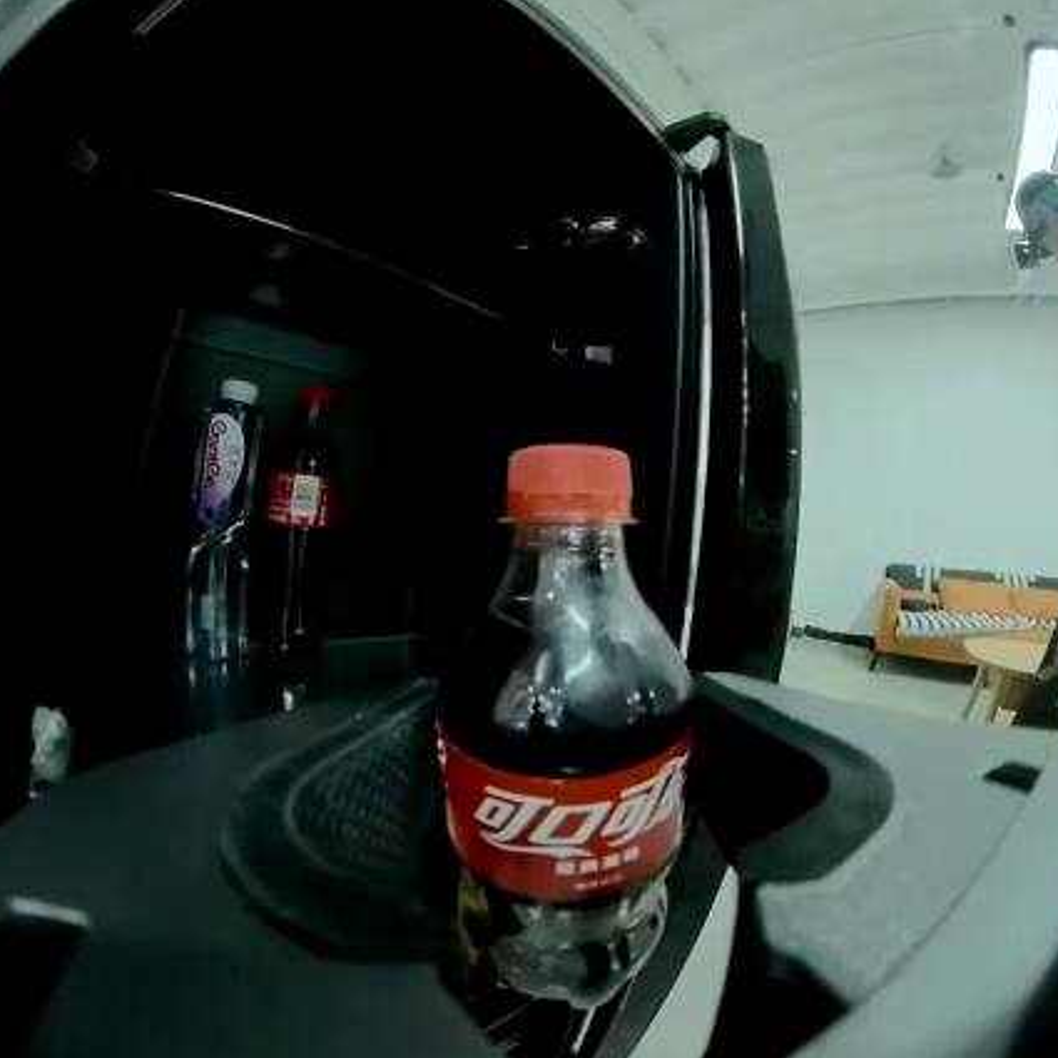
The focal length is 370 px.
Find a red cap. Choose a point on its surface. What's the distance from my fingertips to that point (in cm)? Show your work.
Where the fingertips would meet: pixel (589, 671), depth ≈ 11.0 cm
Red cap: pixel (553, 484), depth ≈ 7.6 cm
Ahead = object depth - fingertip depth = 7.6 - 11.0 = -3.4 cm
Right of the fingertips ≈ -1.0 cm
Down from the fingertips ≈ -5.7 cm
Total distance = sqrt(ahead^2 + right^2 + down^2) = sqrt((-3.4)^2 + (-1.0)^2 + (-5.7)^2) = 6.7 cm
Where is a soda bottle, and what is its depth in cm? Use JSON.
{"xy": [563, 723], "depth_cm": 6.1}
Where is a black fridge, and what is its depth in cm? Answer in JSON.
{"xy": [459, 155], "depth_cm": 19.8}
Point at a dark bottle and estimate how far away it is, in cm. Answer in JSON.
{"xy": [299, 489], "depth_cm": 28.3}
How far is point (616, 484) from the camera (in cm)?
8.0
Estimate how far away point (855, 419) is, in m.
2.517
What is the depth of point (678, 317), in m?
0.214
